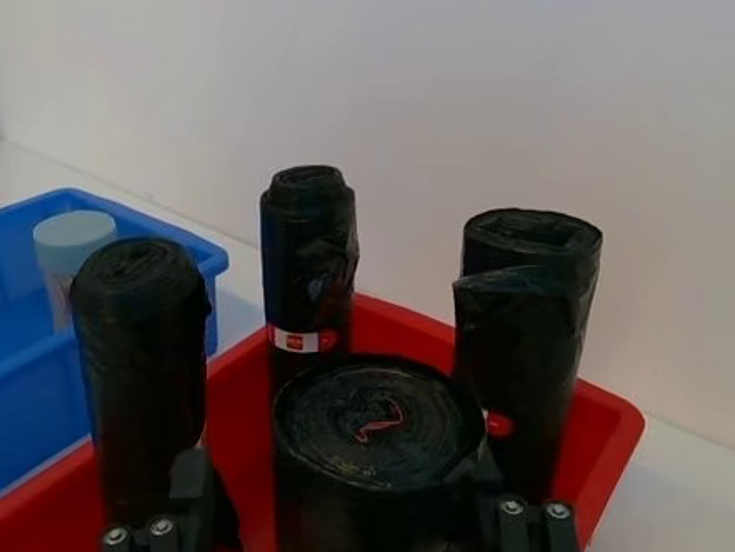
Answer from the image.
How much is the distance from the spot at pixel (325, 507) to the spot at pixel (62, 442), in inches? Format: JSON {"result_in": 10.5}
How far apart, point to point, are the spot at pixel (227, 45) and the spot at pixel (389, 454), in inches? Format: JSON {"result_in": 17.0}
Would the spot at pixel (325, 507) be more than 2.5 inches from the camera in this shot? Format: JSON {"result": true}
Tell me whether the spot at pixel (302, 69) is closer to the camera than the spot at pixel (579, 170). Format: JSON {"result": false}
